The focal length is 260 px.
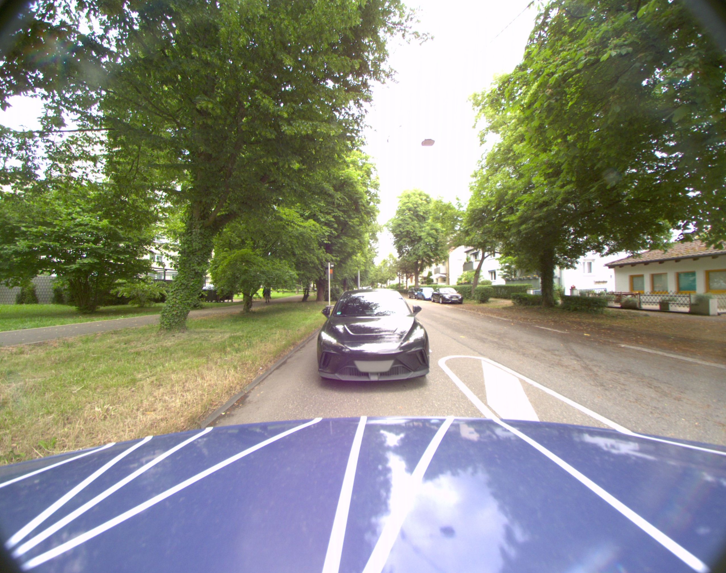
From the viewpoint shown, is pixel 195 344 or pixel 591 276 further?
pixel 591 276

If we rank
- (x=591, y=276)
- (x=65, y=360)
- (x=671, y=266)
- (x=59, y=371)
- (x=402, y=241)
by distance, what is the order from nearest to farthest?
(x=59, y=371) → (x=65, y=360) → (x=671, y=266) → (x=591, y=276) → (x=402, y=241)

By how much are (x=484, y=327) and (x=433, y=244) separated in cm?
2708

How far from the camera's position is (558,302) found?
46.4 feet

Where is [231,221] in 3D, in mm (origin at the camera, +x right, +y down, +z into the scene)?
(-3486, -1718, 6862)

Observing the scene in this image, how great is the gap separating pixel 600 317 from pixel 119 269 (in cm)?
2197

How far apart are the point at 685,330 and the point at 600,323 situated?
85.3 inches

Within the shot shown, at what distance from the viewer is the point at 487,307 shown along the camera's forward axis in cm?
1831

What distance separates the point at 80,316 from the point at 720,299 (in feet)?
102

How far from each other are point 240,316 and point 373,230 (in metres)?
39.2

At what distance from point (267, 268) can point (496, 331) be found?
9.47 meters

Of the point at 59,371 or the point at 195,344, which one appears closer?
the point at 59,371

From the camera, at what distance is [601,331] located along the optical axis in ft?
28.7

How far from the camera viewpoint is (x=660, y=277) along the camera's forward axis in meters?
14.8

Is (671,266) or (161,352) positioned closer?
(161,352)

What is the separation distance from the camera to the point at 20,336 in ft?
24.2

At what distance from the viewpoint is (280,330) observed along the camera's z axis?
8606mm

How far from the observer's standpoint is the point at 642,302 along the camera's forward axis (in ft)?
51.2

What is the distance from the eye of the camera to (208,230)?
642 centimetres

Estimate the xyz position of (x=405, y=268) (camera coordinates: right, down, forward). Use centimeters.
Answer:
(811, -351, 4909)

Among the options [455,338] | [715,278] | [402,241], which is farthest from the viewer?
[402,241]

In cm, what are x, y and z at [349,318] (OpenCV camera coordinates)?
(-31, 76, 598)

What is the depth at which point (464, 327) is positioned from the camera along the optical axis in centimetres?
999
